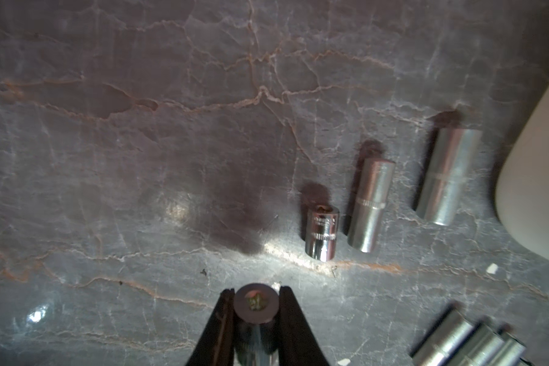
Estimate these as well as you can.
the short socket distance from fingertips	4.4 cm.
